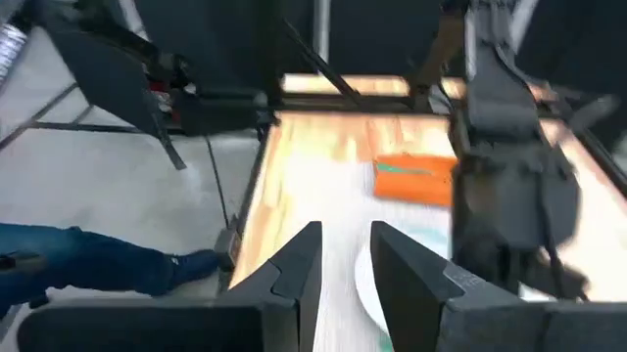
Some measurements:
Prompt: How far from the camera would you say point x=3, y=132 is? Answer in mm.
Response: about 2091 mm

Prompt: Estimate the distance from the camera to point x=463, y=248. Answer in mm.
Response: about 307 mm

Prompt: Ranking point x=305, y=279 and point x=48, y=106 by distance from the camera, which comes out farther?
Response: point x=48, y=106

Prompt: How far are point x=305, y=279 and point x=48, y=106 from each other? Answer in mm.
Response: about 3031 mm

Prompt: Give an estimate of the distance between point x=3, y=132 and point x=403, y=250. Answer in mm.
Response: about 2915 mm

